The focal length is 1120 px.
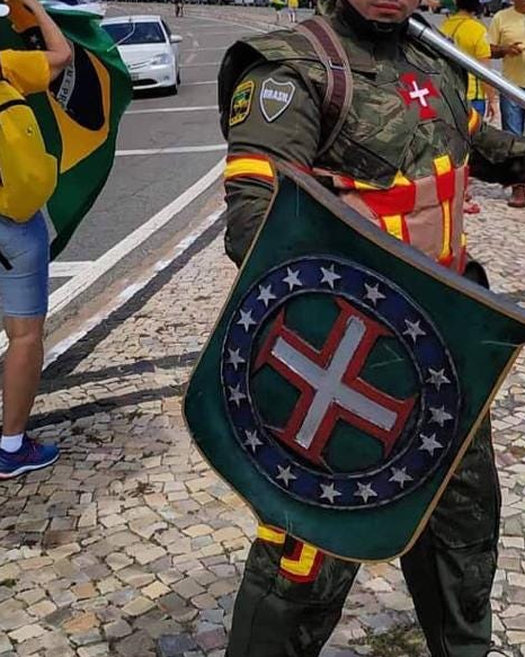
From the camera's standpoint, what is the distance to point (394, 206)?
2371 mm

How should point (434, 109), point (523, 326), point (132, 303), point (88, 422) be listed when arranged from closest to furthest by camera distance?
point (523, 326) → point (434, 109) → point (88, 422) → point (132, 303)

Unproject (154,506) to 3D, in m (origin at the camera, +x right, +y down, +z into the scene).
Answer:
(-0.37, 0.62, 4.09)

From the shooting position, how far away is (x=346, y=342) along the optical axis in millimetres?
2089

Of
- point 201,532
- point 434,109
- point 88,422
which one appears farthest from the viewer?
point 88,422

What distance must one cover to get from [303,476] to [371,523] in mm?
156

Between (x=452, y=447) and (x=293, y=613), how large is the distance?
0.52m

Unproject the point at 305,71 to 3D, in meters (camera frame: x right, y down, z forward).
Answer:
(0.09, -0.52, 2.23)

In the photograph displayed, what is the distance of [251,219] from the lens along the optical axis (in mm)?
2109

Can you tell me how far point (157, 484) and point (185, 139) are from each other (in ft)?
35.9

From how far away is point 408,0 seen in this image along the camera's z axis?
7.73 ft

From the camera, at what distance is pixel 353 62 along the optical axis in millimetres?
2350

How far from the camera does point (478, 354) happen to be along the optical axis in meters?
2.09

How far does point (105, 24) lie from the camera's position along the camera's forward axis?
2117cm

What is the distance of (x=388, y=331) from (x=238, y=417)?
0.33 m

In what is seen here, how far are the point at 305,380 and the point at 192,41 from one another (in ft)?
128

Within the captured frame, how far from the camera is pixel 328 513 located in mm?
2202

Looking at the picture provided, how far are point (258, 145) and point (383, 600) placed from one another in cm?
178

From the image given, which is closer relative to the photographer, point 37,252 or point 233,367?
point 233,367

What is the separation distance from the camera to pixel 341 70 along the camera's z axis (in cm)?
227

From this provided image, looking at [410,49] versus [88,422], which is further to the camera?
[88,422]

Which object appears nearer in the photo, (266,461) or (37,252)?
(266,461)

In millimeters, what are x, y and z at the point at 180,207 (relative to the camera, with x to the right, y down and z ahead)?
(-729, -1079, 10016)
